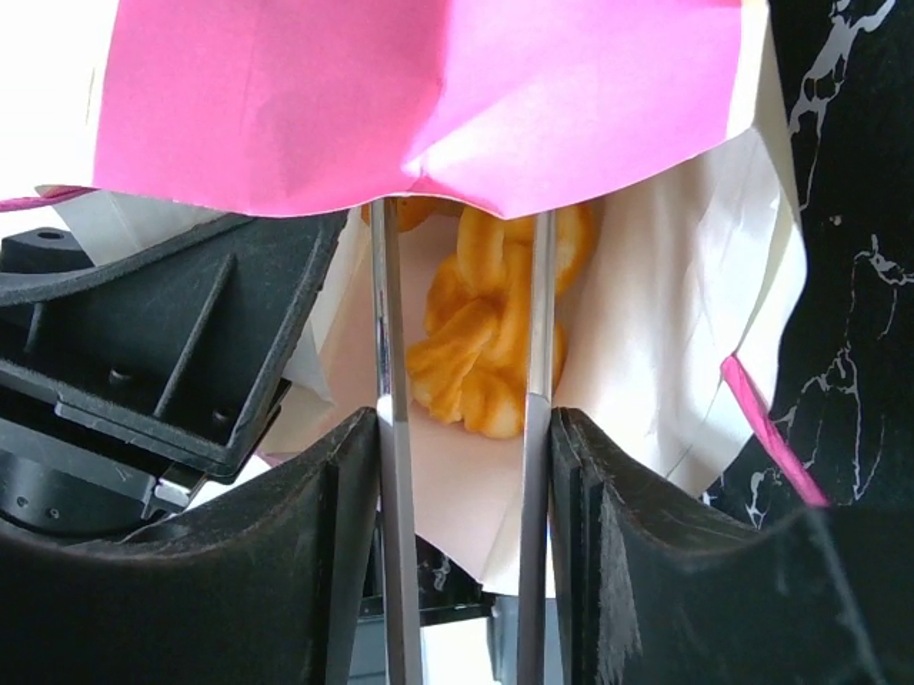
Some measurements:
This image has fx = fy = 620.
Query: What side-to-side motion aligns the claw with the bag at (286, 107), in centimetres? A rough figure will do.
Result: 3 centimetres to the left
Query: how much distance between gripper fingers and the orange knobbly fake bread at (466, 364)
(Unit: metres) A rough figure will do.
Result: roughly 0.09 metres
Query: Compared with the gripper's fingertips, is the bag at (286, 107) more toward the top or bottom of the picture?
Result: top
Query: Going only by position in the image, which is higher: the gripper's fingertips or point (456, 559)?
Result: the gripper's fingertips
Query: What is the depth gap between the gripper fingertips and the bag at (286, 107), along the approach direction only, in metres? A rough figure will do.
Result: roughly 0.02 metres
